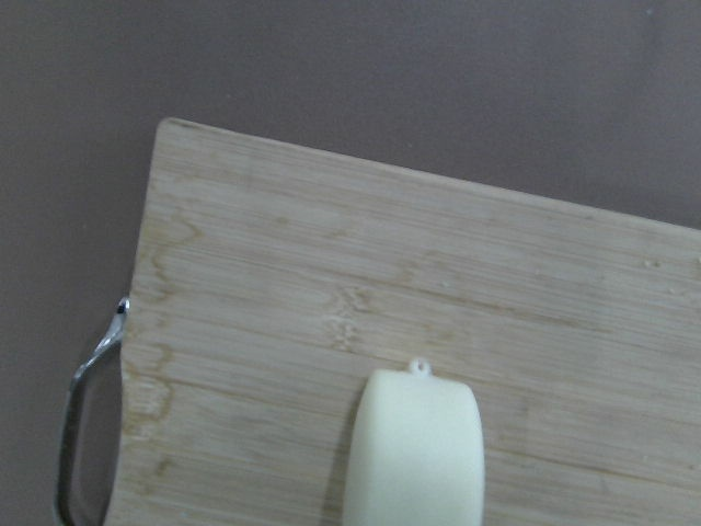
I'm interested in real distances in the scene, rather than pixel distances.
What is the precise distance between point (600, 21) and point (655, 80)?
2.8 cm

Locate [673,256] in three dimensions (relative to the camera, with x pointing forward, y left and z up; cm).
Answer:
(16.5, -10.5, 0.1)

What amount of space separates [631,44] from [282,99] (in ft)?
0.41

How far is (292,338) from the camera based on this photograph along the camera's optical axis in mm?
168

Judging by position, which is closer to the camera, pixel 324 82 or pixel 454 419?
pixel 454 419

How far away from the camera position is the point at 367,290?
0.546 feet

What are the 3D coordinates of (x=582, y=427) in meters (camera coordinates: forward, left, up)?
(0.170, -0.077, -0.056)

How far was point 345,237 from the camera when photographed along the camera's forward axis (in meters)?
0.17

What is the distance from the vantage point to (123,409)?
0.17 metres

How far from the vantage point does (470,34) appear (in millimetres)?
177

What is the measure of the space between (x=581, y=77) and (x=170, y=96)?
0.14m

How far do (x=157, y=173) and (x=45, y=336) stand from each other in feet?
0.26

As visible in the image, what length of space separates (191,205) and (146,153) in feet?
0.11

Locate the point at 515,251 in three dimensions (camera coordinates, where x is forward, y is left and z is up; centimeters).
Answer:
(16.5, -5.3, 0.3)

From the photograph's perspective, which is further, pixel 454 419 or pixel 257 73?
pixel 257 73

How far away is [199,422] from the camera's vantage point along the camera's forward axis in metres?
0.17

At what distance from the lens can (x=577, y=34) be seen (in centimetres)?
17.7

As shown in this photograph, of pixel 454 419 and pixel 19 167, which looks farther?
pixel 19 167

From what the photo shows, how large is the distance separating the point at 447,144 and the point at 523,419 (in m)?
0.10

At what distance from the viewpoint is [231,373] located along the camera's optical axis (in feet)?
0.56

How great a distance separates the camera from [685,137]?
0.588ft
